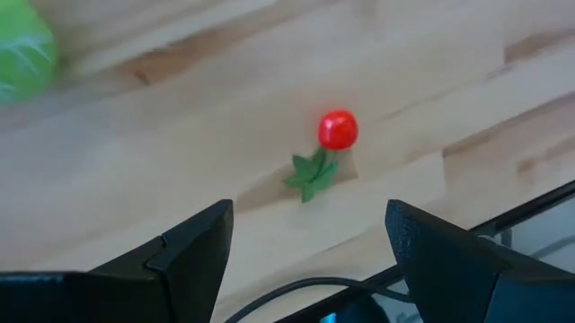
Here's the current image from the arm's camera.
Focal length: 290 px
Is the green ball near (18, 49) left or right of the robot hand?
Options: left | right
left
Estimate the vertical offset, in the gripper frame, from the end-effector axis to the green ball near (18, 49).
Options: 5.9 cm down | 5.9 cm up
5.9 cm up
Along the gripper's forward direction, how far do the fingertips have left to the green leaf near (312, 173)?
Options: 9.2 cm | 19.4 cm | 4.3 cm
9.2 cm
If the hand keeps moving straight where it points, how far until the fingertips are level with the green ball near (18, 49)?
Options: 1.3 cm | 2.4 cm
2.4 cm
